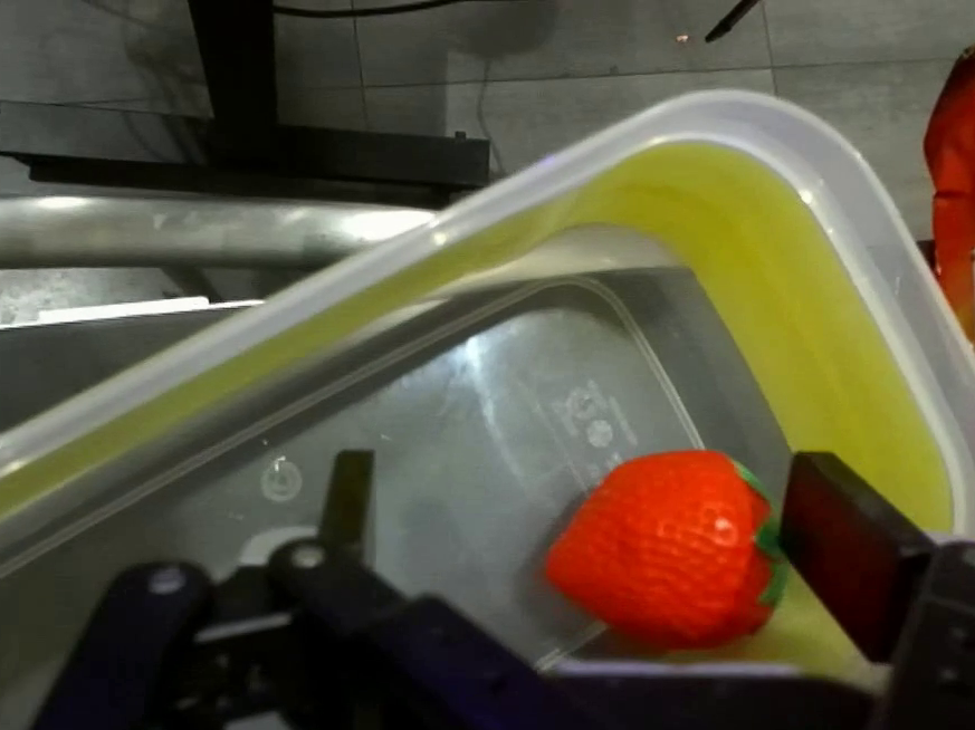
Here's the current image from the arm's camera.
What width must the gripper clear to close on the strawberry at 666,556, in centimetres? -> Just about 4.2 cm.
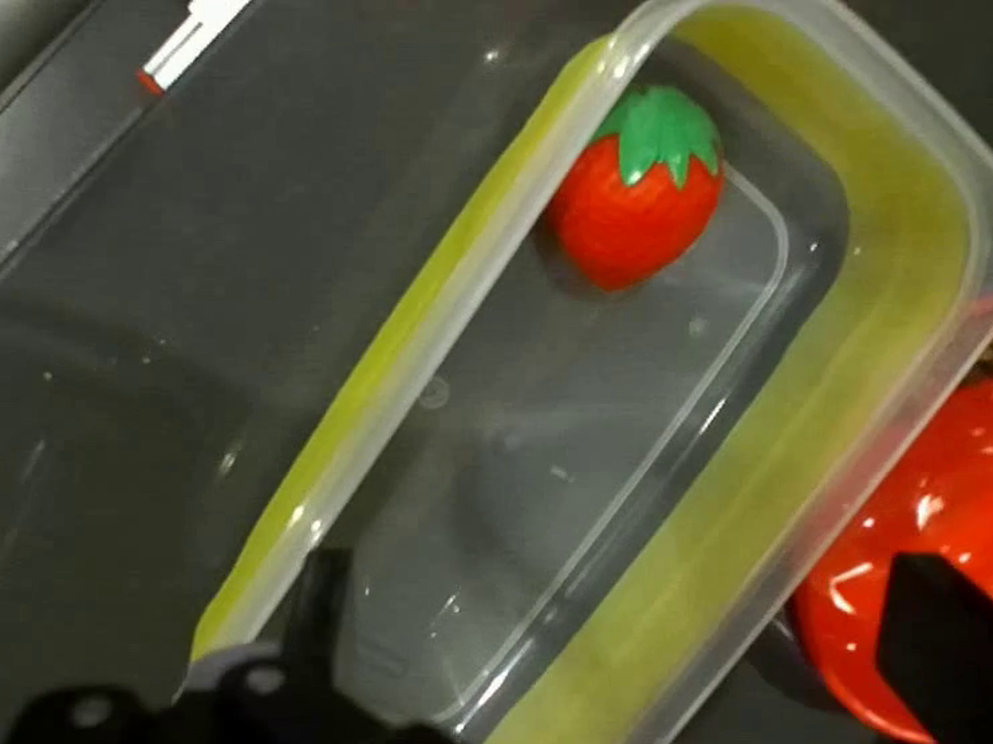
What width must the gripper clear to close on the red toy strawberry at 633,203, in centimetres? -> Just about 3.7 cm.
